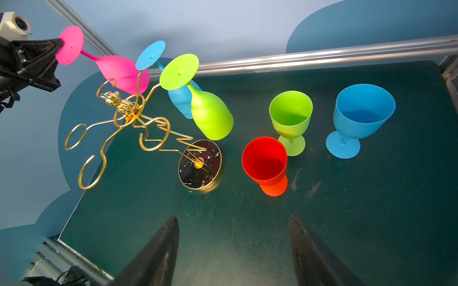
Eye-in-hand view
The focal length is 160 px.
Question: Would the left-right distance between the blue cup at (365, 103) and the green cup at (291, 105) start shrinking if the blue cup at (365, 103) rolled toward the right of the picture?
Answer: no

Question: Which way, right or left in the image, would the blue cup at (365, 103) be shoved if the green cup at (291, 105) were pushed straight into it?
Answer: right

